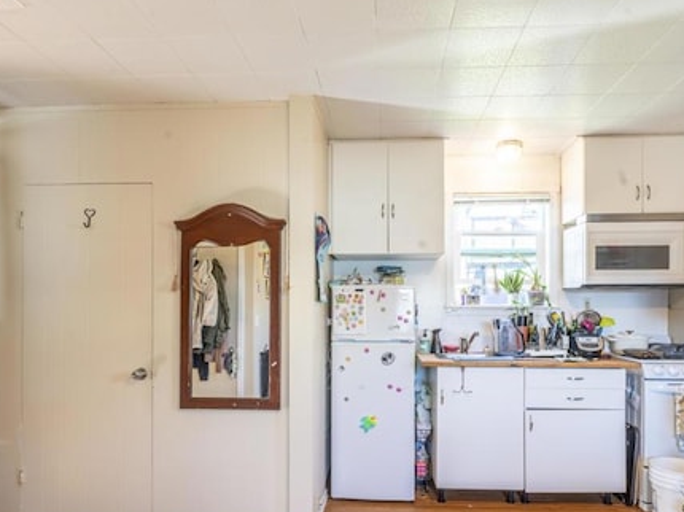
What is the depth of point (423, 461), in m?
3.402
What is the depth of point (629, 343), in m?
3.467
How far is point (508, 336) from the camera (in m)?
3.521
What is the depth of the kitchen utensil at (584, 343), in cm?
337.5
